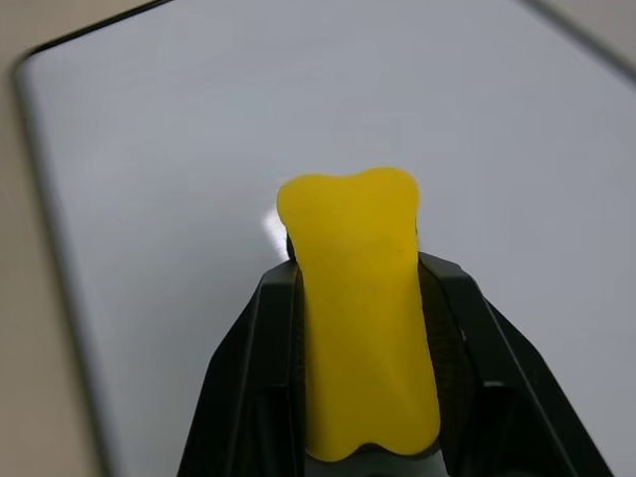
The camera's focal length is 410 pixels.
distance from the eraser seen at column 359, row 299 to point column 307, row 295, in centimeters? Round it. Approximately 1 cm
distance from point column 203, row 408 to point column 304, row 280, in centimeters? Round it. Approximately 4 cm
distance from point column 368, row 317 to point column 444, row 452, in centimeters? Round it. Approximately 3 cm
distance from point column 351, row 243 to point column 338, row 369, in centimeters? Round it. Approximately 3 cm
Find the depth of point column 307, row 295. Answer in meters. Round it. Approximately 0.09 m
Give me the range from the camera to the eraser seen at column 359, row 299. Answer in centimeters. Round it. Approximately 9 cm
